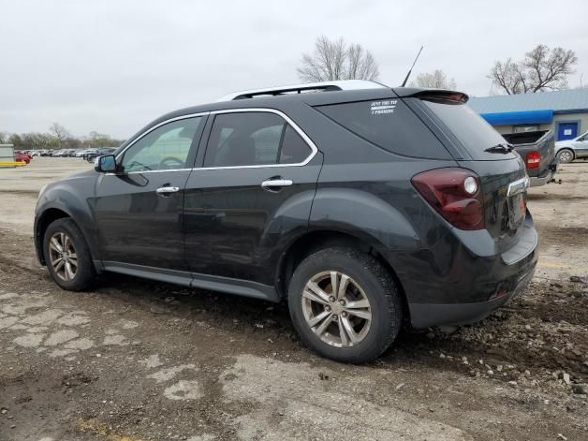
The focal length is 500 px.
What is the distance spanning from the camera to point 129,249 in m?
4.36

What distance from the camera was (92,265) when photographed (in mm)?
4827

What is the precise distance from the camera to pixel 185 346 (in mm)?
3656

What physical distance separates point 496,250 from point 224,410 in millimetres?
1829

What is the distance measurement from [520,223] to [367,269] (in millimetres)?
1186

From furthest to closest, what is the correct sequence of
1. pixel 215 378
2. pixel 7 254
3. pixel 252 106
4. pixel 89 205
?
pixel 7 254 > pixel 89 205 > pixel 252 106 > pixel 215 378

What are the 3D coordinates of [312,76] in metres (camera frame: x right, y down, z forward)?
(2.19, -17.32, 59.83)

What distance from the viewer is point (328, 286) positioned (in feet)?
10.8

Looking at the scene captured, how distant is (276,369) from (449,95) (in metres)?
2.21

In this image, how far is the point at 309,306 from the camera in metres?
3.37

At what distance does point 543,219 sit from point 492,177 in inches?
245

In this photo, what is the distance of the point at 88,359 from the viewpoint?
3.49 meters

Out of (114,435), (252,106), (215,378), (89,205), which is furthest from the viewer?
(89,205)

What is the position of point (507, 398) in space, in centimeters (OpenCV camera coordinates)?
(122, 101, 284)

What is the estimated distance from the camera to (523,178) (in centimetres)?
354

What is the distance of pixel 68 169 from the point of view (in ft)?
111

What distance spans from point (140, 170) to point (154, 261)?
800 millimetres

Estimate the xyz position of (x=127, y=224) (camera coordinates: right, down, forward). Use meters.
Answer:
(-1.44, 0.03, 4.32)

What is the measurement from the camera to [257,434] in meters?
2.56

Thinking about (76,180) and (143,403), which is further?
(76,180)

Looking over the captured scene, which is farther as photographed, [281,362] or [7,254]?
[7,254]

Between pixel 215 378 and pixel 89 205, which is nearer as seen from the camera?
pixel 215 378

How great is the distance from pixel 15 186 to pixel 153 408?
18935mm
